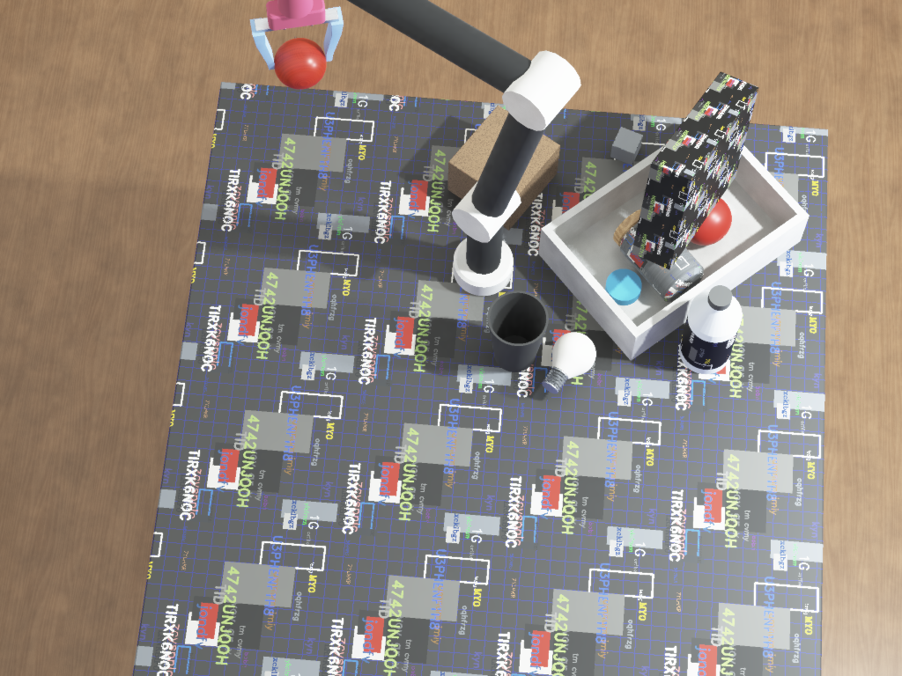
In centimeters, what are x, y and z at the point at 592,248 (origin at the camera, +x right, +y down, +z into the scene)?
(19.3, -12.2, 294.0)

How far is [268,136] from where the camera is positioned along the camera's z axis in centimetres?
301.1

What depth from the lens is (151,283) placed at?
151.07 inches

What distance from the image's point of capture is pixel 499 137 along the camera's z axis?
255.4cm

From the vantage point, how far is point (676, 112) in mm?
3998

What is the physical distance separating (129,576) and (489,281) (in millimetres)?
1051

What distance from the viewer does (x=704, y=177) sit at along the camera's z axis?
108.00 inches

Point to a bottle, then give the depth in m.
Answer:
(710,330), 2.755 m

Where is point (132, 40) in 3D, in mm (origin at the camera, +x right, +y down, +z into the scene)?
(-599, -561, 4049)

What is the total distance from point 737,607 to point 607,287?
1.540 feet

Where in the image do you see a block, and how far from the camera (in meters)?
(626, 145), 2.974 meters

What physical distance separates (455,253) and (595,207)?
0.656 feet

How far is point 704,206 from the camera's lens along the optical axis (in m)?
2.823

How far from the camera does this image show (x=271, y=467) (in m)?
2.805

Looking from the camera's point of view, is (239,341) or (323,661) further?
(239,341)

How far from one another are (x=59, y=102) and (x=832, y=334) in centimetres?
147.9

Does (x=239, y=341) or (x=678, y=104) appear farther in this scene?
(x=678, y=104)

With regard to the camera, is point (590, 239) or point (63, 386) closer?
point (590, 239)

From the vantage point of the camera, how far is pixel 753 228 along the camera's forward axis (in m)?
2.957
